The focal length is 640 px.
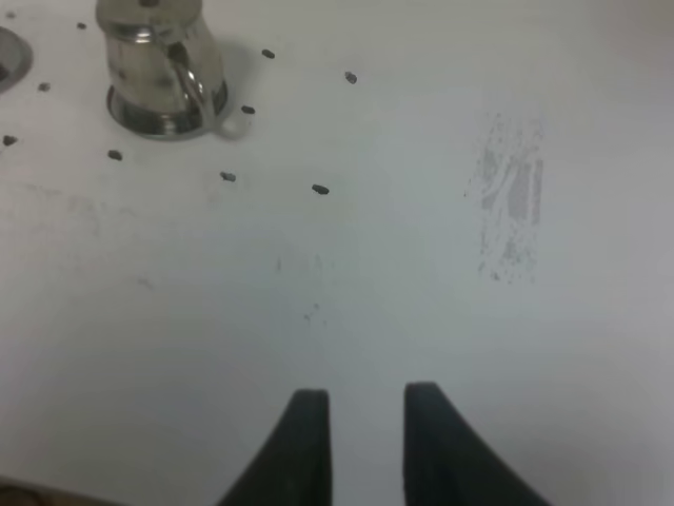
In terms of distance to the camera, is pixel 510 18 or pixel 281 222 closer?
pixel 281 222

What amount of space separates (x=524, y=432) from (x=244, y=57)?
1.241 ft

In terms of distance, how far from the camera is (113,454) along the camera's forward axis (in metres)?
0.360

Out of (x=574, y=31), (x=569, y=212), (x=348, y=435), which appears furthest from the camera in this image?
(x=574, y=31)

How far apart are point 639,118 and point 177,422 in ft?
1.423

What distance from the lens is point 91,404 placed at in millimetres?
375

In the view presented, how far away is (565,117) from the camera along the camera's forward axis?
534 mm

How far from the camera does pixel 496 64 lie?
1.864 feet

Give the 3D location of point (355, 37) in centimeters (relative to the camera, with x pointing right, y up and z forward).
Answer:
(1.4, 19.5, 58.0)

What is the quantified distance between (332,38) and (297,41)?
0.032m

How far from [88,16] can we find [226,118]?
171mm

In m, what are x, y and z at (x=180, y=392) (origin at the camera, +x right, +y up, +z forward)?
(-0.094, -0.082, 0.382)

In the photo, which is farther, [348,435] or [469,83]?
[469,83]

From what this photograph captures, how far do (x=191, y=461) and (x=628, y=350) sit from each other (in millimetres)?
277

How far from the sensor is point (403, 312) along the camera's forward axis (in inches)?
16.56

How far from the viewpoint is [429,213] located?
0.469 metres

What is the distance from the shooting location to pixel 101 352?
1.291 feet

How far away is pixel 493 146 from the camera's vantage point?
1.675 feet

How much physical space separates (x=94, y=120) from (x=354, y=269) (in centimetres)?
23.7

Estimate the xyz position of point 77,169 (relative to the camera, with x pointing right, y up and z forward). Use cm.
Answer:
(-19.1, 6.2, 47.1)

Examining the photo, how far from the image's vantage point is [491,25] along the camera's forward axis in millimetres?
600

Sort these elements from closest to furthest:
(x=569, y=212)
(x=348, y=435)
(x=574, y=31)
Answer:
1. (x=348, y=435)
2. (x=569, y=212)
3. (x=574, y=31)
